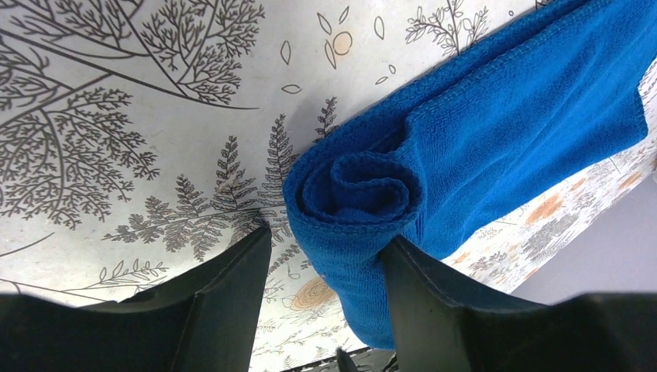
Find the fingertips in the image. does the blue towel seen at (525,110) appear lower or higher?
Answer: higher
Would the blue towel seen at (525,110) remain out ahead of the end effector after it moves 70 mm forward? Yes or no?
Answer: no
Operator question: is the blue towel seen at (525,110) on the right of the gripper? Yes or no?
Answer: yes
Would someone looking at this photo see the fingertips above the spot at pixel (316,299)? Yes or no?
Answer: yes
